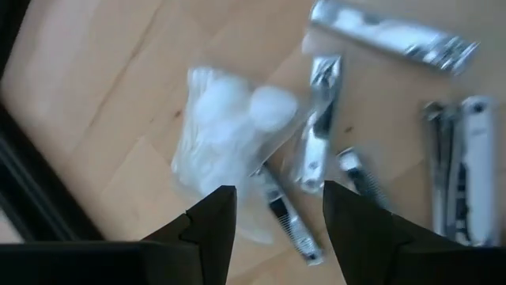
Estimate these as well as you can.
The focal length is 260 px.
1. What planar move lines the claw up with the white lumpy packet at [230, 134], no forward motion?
left by 26 mm / up by 7 mm
